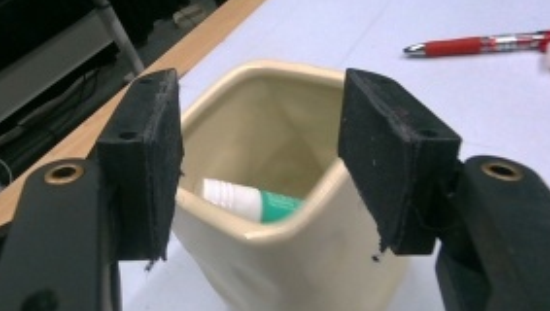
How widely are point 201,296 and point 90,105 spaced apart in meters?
1.807

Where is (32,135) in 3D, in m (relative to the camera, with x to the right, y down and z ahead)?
(-1.072, -0.088, 1.769)

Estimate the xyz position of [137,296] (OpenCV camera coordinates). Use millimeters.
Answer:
(-82, 83, 246)

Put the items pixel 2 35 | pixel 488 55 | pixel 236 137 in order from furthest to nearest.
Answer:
pixel 2 35 > pixel 488 55 > pixel 236 137

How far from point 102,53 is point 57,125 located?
413 millimetres

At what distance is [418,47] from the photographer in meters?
0.335

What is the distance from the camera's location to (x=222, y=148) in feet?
0.633

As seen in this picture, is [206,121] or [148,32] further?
[148,32]

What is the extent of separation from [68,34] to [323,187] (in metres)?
1.723

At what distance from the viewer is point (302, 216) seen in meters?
0.123

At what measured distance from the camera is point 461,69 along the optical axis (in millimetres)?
318

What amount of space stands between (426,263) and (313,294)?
101 millimetres

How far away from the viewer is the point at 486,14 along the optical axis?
14.12 inches

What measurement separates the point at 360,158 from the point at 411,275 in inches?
5.32

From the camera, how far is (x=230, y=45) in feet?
1.436

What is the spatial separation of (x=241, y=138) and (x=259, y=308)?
7.6cm

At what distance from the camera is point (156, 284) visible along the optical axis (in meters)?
0.249

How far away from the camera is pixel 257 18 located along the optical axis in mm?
467

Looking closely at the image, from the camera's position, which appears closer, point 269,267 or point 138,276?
point 269,267

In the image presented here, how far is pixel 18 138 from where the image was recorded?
1775mm

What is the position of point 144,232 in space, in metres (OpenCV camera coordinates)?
(-0.026, 0.015, 0.081)

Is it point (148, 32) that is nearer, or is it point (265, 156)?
point (265, 156)

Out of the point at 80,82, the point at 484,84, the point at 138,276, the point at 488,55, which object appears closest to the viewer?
the point at 138,276
